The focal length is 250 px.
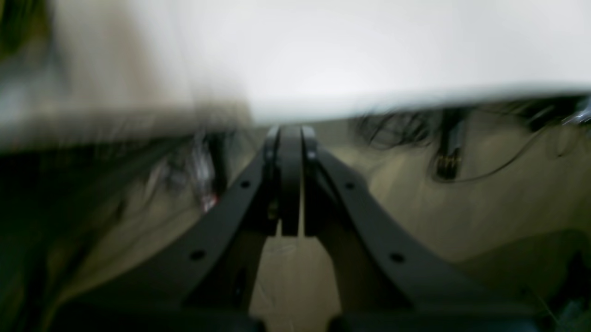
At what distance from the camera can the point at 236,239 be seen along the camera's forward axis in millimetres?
63

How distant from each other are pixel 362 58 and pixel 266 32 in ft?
0.224

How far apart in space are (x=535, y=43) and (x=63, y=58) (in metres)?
0.333

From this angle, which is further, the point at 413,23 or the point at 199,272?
the point at 413,23

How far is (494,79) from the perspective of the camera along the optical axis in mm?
199

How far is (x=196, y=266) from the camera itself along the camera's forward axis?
5.3cm

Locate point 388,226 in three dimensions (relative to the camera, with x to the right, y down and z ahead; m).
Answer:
(0.024, 0.015, 0.065)

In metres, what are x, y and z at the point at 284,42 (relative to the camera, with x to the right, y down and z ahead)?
(-0.008, -0.082, 0.167)

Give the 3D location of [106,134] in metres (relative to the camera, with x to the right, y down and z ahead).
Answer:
(-0.127, -0.021, 0.169)

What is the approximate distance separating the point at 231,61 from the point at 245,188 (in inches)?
4.59

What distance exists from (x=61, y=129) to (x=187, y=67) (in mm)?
92

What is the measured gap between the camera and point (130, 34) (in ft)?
0.498

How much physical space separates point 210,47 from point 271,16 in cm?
4.3

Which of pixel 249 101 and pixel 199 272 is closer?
pixel 199 272

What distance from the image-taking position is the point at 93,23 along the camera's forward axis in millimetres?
147

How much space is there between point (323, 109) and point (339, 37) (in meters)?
0.049

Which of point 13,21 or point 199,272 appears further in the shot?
point 13,21

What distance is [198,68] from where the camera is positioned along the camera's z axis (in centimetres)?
16.3

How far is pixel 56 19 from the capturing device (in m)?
0.144

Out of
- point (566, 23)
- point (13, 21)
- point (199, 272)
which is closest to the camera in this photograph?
point (199, 272)

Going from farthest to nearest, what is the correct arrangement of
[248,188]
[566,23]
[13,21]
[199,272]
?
1. [566,23]
2. [13,21]
3. [248,188]
4. [199,272]

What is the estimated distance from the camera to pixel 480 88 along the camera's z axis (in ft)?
0.654

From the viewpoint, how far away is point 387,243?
0.195 ft
